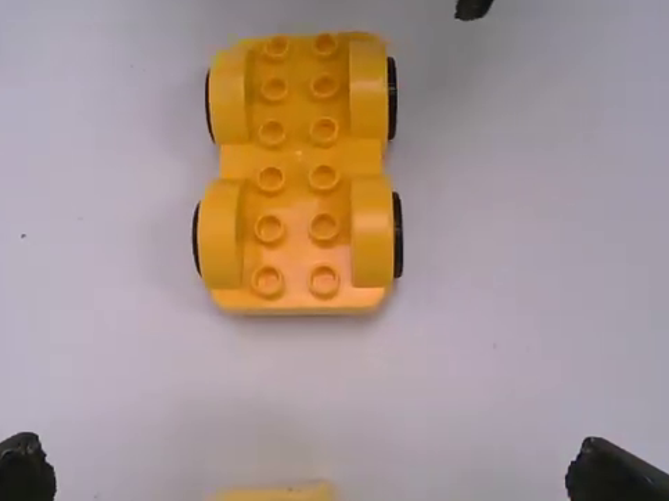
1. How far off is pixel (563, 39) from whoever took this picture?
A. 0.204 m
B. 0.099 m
A
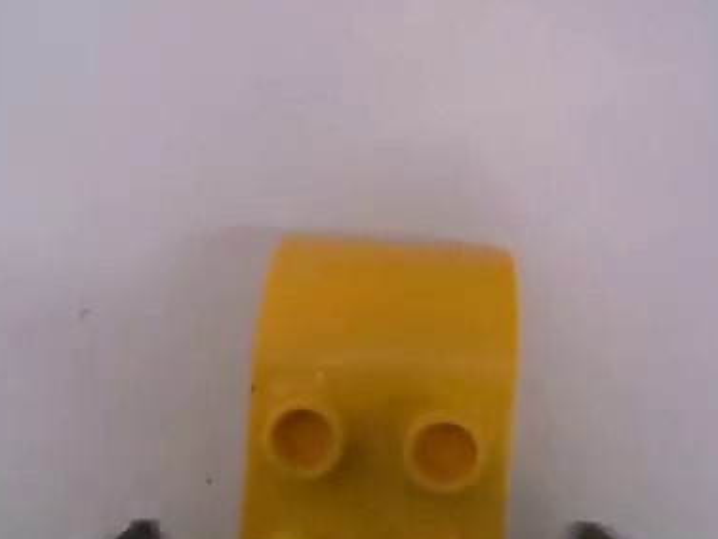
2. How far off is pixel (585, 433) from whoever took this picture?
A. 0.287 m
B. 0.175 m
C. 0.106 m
C
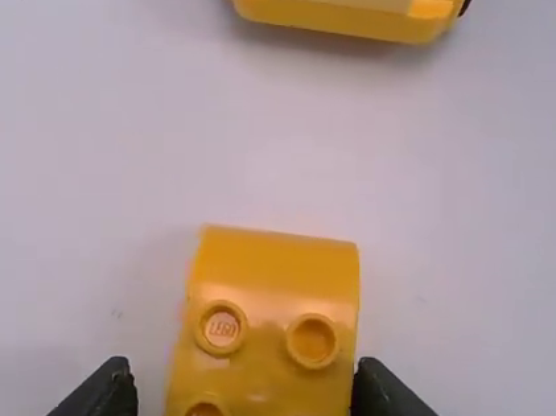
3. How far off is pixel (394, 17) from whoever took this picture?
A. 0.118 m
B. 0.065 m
A
